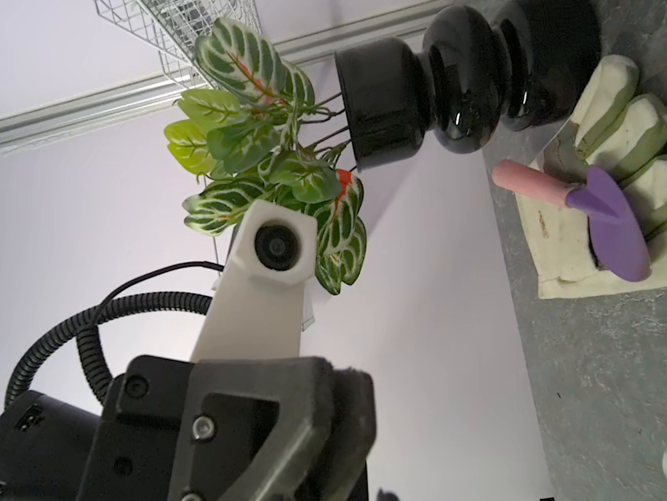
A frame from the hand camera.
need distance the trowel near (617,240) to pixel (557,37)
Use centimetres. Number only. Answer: 13.8
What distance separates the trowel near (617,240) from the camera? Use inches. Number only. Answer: 11.7
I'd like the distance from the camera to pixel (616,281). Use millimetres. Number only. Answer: 326
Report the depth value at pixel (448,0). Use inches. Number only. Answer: 26.1
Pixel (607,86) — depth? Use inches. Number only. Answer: 11.0
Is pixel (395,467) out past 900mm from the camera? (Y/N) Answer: N
